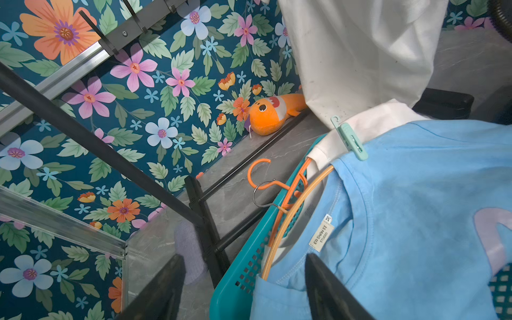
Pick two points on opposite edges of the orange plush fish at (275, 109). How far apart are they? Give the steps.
Actual span ≈ 8.9 cm
Opposite edges: (272, 96), (281, 126)
Span in the image = √((281 − 272)² + (126 − 96)²) = 31 px
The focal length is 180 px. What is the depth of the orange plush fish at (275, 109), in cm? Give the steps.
Depth = focal length × actual span / span in the image = 180 × 8.9 / 31 = 51.7 cm
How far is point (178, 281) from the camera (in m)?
0.090
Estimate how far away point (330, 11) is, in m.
0.300
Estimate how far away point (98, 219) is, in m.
0.537
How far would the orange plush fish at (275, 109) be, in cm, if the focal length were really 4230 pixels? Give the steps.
Depth = focal length × actual span / span in the image = 4230 × 8.9 / 31 = 1214.4 cm
